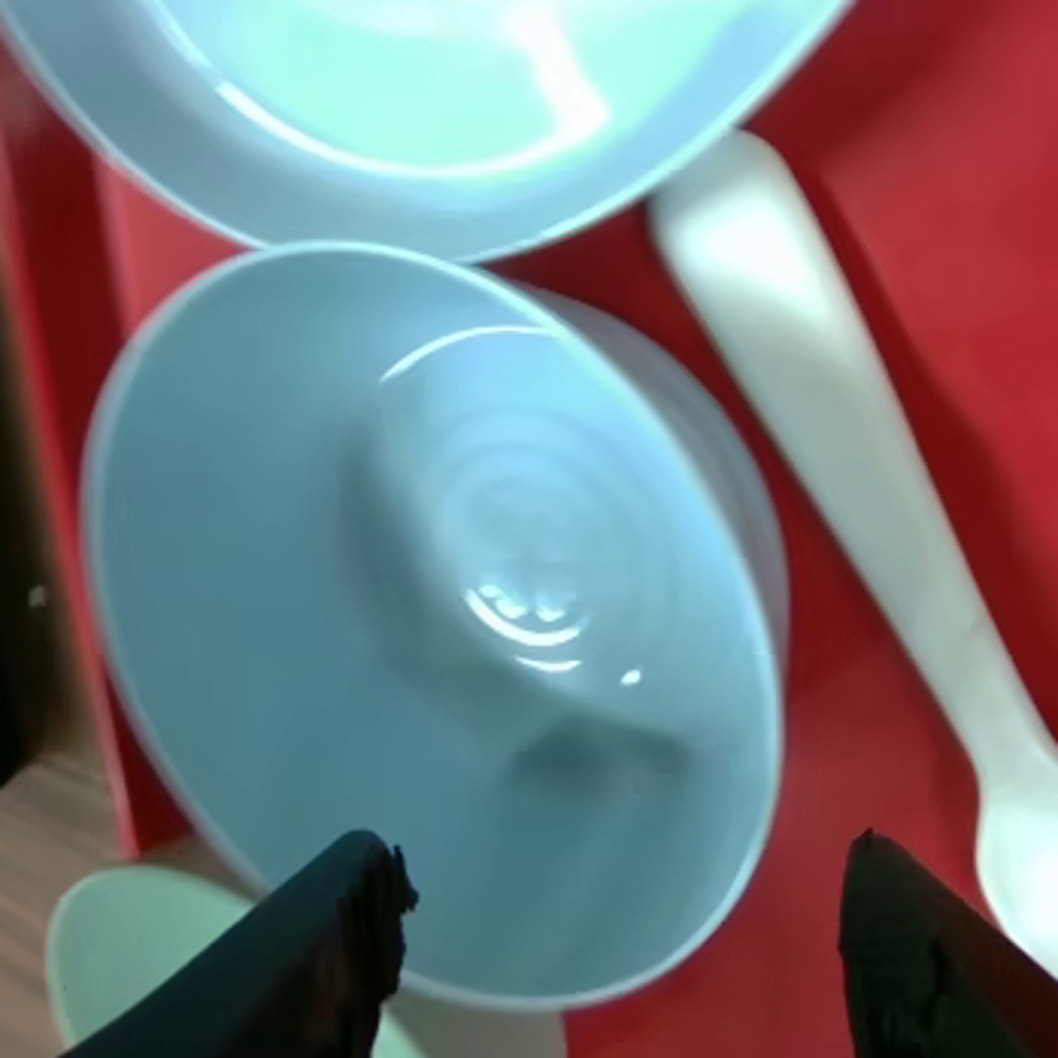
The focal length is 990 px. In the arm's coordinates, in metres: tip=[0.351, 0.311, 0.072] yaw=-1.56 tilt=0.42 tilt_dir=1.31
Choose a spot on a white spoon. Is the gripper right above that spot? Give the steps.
White spoon: at (929, 626)
Where the gripper would land: (805, 593)
Error right in the image: about 0.020 m
Error up in the image: about 0.002 m
Image right, in the arm's axes = (cos(yaw), sin(yaw)) = (cos(-1.56), sin(-1.56)) = (0.011, -1.000)
Image up, in the arm's axes = (-sin(yaw), cos(yaw)) = (1.000, 0.011)
Move = error right * image right + error up * image up = 0.020 * (0.011, -1.000) + 0.002 * (1.000, 0.011) = (0.002, -0.020) m
Target = tip + move = (0.351, 0.311) + (0.002, -0.020) = (0.353, 0.291) m
Distance to move = sqrt(0.002^2 + (-0.020)^2) = 0.02010 m
Lined up (within 0.02 m)? 0.02010 >= 0.02, so no
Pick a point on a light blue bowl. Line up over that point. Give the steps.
Light blue bowl: at (428, 595)
Where the gripper would land: (805, 593)
Error right in the image: about -0.075 m
Error up in the image: about -0.012 m
Image right, in the arm's axes = (cos(yaw), sin(yaw)) = (cos(-1.56), sin(-1.56)) = (0.011, -1.000)
Image up, in the arm's axes = (-sin(yaw), cos(yaw)) = (1.000, 0.011)
Move = error right * image right + error up * image up = -0.075 * (0.011, -1.000) + (-0.012) * (1.000, 0.011) = (-0.013, 0.075) m
Target = tip + move = (0.351, 0.311) + (-0.013, 0.075) = (0.338, 0.386) m
Distance to move = sqrt((-0.013)^2 + 0.075^2) = 0.076 m
Lined up to begin with (within 0.02 m)? 0.076 >= 0.02, so no
